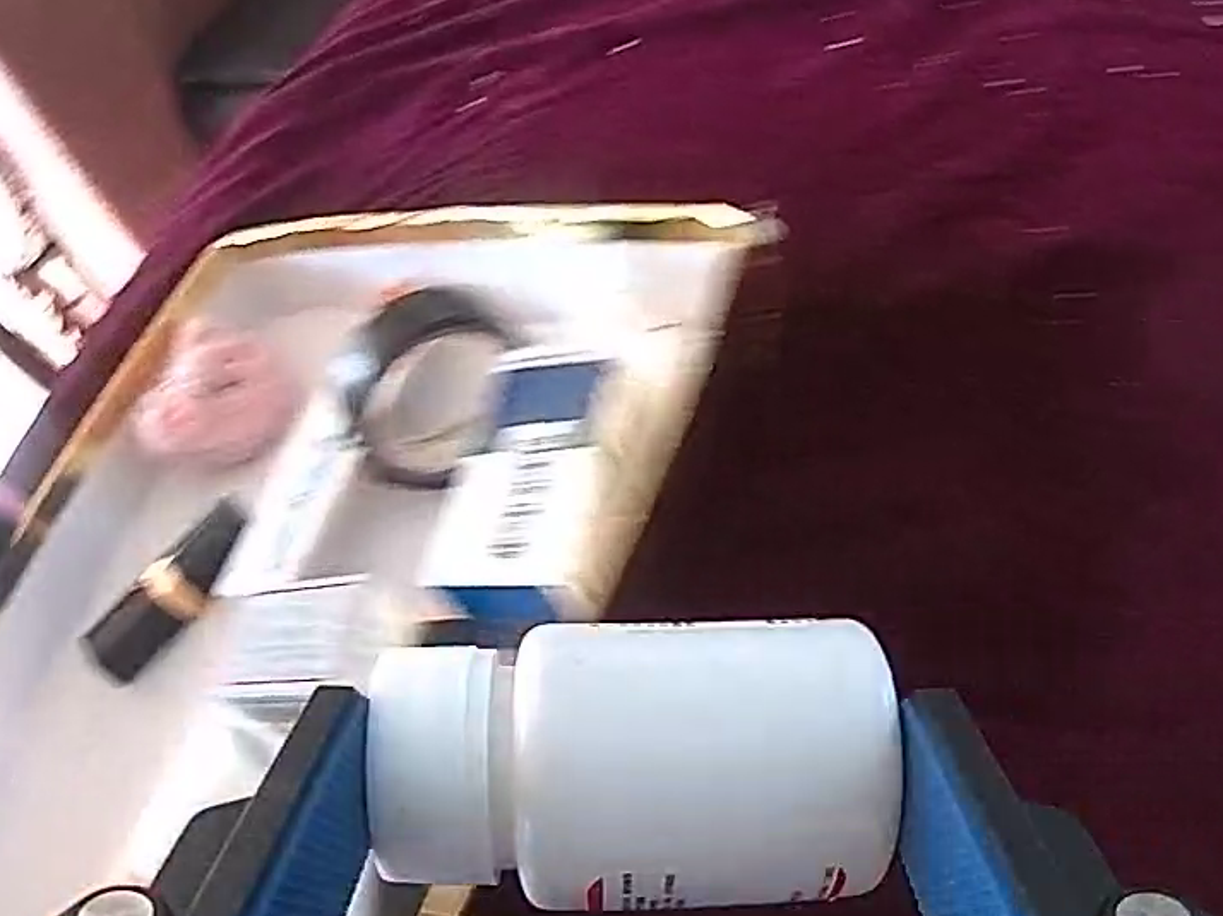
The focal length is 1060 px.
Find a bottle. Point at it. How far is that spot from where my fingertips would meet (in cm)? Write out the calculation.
Where the fingertips would meet: pixel (637, 740), depth ≈ 12.9 cm
Bottle: pixel (629, 762), depth ≈ 10.7 cm
Ahead = object depth - fingertip depth = 10.7 - 12.9 = -2.2 cm
Right of the fingertips ≈ -0.1 cm
Down from the fingertips ≈ -0.4 cm
Distance = √(ahead² + right² + down²) = √((-2.2)² + (-0.1)² + (-0.4)²) = 2.2 cm
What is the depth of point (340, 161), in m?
0.464
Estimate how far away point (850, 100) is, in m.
0.351
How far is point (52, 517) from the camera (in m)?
0.332
